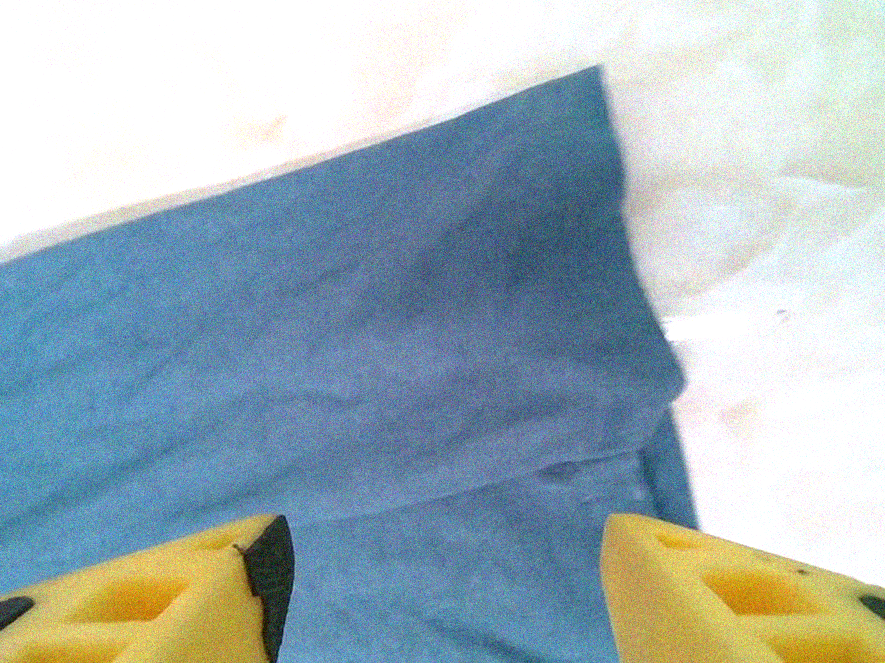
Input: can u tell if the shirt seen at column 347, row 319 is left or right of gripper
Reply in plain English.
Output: Easy: left.
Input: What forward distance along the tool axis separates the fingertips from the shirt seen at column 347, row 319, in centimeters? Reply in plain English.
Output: Roughly 9.0 cm ahead of the tips.
